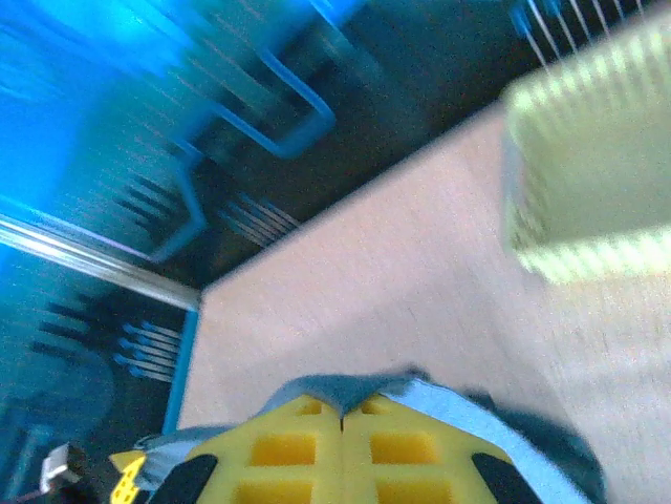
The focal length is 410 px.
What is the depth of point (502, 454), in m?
0.06
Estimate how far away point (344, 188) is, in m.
0.75
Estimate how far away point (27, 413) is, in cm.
76.0
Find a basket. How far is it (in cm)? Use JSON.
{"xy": [588, 188], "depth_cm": 43.8}
